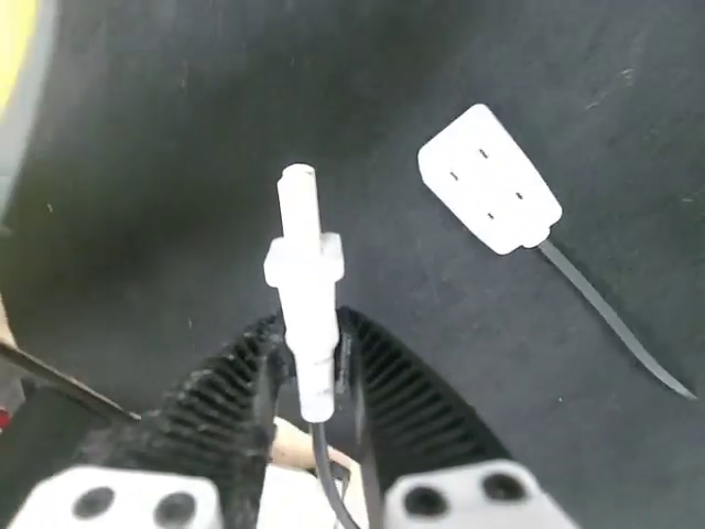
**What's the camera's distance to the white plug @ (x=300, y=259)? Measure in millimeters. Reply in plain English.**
The z-distance from the camera to the white plug @ (x=300, y=259) is 113 mm.

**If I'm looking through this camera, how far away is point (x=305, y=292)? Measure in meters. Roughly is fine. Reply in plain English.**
From where the picture was taken, point (x=305, y=292) is about 0.11 m away.

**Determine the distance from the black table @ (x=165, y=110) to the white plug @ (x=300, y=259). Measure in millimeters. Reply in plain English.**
The distance from the black table @ (x=165, y=110) to the white plug @ (x=300, y=259) is 105 mm.

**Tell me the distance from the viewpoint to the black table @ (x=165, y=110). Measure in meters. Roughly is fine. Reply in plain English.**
The black table @ (x=165, y=110) sits 0.18 m from the camera.

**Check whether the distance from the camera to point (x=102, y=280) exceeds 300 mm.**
no

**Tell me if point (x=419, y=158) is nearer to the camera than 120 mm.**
no

